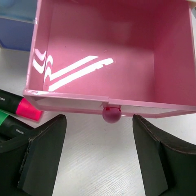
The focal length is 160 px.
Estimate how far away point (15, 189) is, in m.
0.070
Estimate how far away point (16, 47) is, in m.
0.248
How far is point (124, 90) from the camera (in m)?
0.202
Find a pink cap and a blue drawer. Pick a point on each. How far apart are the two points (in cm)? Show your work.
Pink cap: at (28, 109), depth ≈ 23.0 cm
Blue drawer: at (10, 34), depth ≈ 21.2 cm
Offset across the image ≈ 10.3 cm
Depth offset = 23.0 − 21.2 = 1.8 cm
Straight-line distance = √(offset across the image² + depth offset²) = √(10.3² + 1.8²) = 10.5 cm
